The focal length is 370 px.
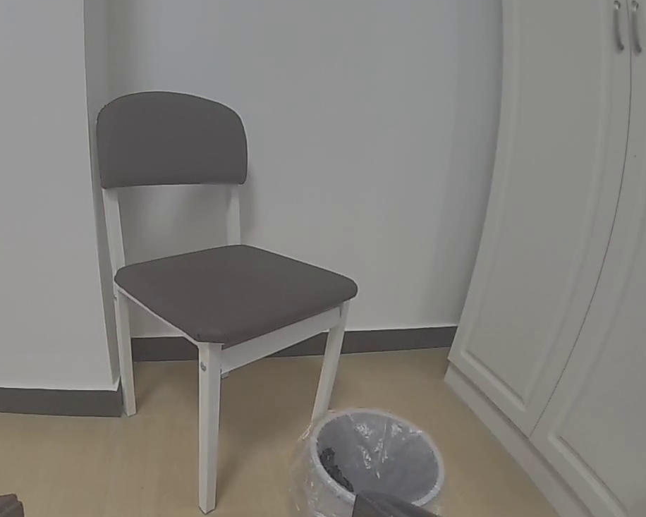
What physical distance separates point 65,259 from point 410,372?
1.146 metres

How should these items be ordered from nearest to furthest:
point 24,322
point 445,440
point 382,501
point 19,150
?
point 382,501, point 19,150, point 24,322, point 445,440

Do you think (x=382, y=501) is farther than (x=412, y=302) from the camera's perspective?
No

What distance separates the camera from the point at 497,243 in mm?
1074

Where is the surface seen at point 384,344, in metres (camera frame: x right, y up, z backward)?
(0.240, -0.313, -1.396)

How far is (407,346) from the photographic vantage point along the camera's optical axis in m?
1.441

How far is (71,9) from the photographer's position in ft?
1.746

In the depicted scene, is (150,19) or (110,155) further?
(150,19)

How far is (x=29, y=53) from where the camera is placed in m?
0.519

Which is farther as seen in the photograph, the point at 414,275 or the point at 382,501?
the point at 414,275

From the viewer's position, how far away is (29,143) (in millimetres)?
564

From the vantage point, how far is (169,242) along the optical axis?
3.263 feet

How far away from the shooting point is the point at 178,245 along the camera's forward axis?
1008 mm

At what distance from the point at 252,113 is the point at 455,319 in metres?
1.078

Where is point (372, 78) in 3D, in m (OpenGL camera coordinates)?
(0.171, 0.531, -1.096)

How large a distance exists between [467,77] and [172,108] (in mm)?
979

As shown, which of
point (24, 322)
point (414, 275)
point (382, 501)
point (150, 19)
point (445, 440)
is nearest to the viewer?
point (382, 501)

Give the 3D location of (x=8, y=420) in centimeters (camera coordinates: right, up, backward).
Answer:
(-80.4, -42.3, -64.8)

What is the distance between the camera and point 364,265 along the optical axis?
4.160ft

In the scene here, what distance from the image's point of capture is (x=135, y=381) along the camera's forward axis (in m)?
0.953

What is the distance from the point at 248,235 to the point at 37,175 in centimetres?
61.9

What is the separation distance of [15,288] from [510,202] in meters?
1.283

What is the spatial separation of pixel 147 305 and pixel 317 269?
0.370 m
